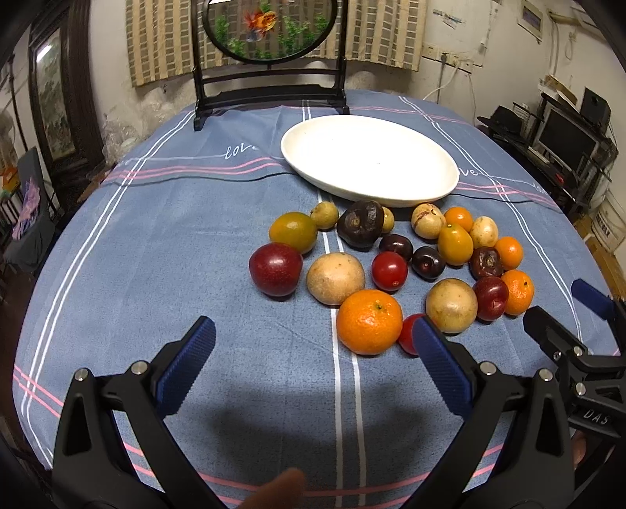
Out of pixel x=155, y=251 and pixel x=425, y=377, which one is the farther away? Answer: pixel x=155, y=251
Would pixel x=150, y=200 be farther from the viewpoint than pixel x=295, y=431? Answer: yes
Need depth of pixel x=265, y=231 from the camera. Answer: 23.7 cm
